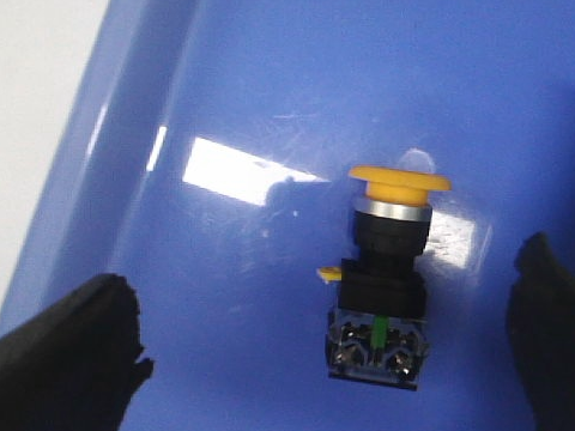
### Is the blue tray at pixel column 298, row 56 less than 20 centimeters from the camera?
nope

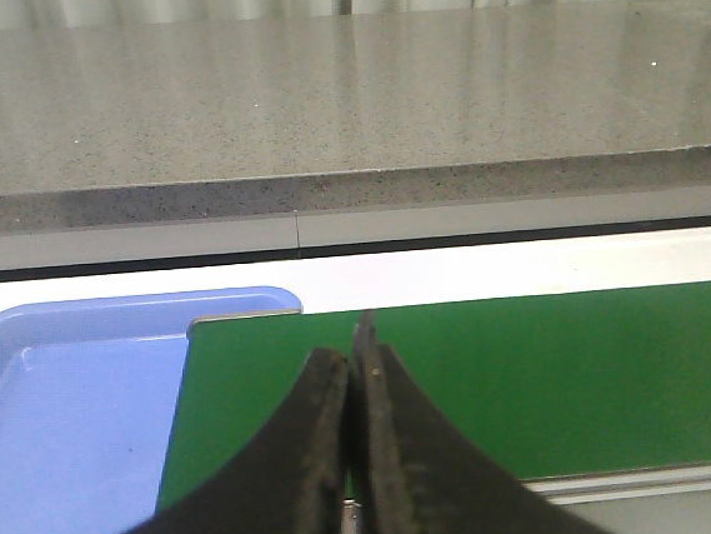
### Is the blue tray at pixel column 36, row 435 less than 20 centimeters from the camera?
nope

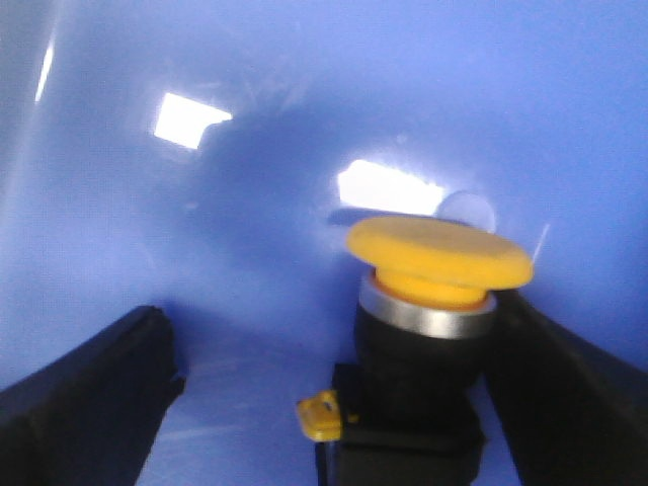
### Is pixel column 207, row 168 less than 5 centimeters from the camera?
nope

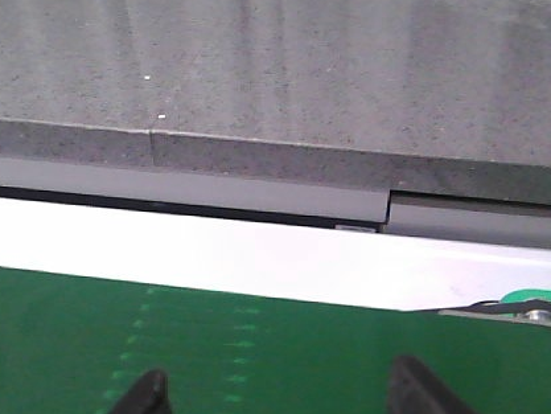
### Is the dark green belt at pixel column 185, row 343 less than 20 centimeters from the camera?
nope

